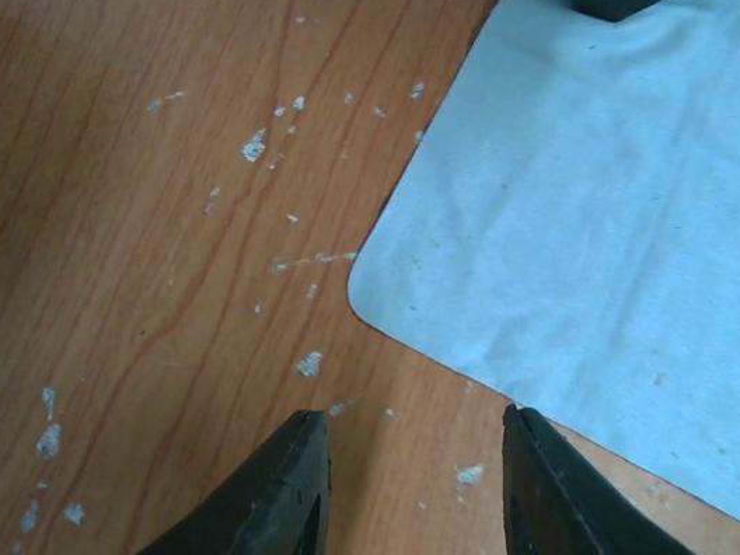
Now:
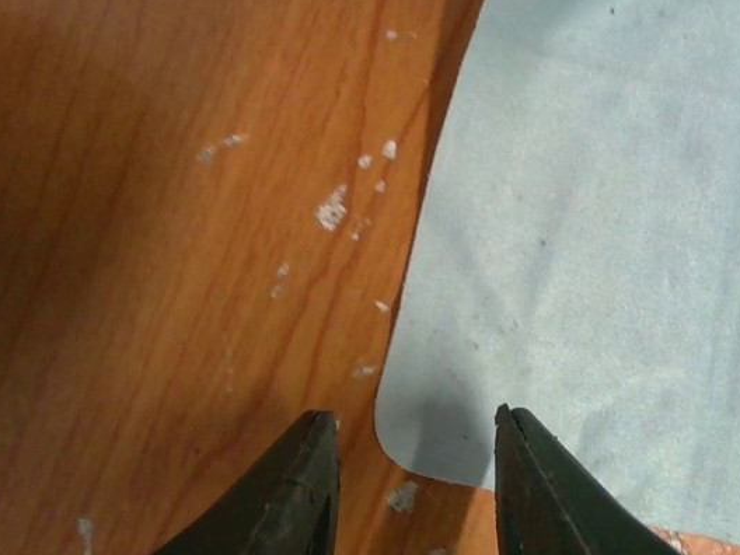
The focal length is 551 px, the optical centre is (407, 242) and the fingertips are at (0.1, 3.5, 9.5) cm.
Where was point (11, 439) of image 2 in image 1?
out of view
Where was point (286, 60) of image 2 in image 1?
[218, 38]
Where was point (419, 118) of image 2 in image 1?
[321, 81]
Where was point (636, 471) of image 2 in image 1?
[534, 367]
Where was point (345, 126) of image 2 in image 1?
[264, 86]
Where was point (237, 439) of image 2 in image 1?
[176, 321]
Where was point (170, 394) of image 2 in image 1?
[121, 287]
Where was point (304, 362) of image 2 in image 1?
[231, 261]
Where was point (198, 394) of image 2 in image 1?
[144, 287]
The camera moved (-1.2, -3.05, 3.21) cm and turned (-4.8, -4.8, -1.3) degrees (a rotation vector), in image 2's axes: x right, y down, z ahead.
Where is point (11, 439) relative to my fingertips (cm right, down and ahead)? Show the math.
Match in image 1: out of view, so can't triangulate
Depth by eye ≈ 10.2 cm
Right of the camera = (x - centre x) × depth / focal length = (11 - 407) × 10.2 / 551 = -7.3 cm
Down from the camera = (y - centre y) × depth / focal length = (439 - 242) × 10.2 / 551 = 3.6 cm
From the fingertips = (right, down, depth) - fingertips = (-7.3, 3.6, 10.2) - (0.1, 3.5, 9.5) = (-7.4, 0.1, 0.7) cm
If I closed now, would that point be between the fingertips? no
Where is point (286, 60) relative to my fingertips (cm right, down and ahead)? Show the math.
Match in image 1: (218, 38)
Lens distortion: small
Corrected for the turn = (218, 38) rotated by (4.8, 4.8, 1.3) degrees = (268, -14)
Disparity in y = -14 - 60 = -74 px
Pixels from centre = -14 - 242 = -256 px
Depth = (focal length × move down - pixels from centre × move ahead) / disparity = (551 × (-3.05) - (-256) × 3.21) / (-74) = (-1680.55 - (-821.76)) / (-74) = -858.79 / (-74) = 11.6 cm
Right of the camera = (x - centre x) × depth / focal length = (286 - 407) × 11.6 / 551 = -2.5 cm
Down from the camera = (y - centre y) × depth / focal length = (60 - 242) × 11.6 / 551 = -3.8 cm
From the fingertips = (right, down, depth) - fingertips = (-2.5, -3.8, 11.6) - (0.1, 3.5, 9.5) = (-2.6, -7.3, 2.1) cm
If I closed now, would that point be between the fingertips? no
